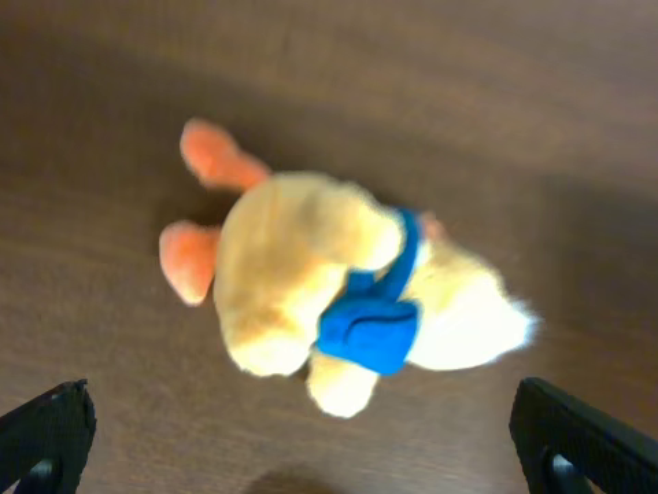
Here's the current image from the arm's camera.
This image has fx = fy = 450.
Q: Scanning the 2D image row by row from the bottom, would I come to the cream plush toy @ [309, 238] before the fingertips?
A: no
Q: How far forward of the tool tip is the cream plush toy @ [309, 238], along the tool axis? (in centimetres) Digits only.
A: 6.0
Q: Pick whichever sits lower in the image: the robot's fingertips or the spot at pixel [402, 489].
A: the spot at pixel [402, 489]
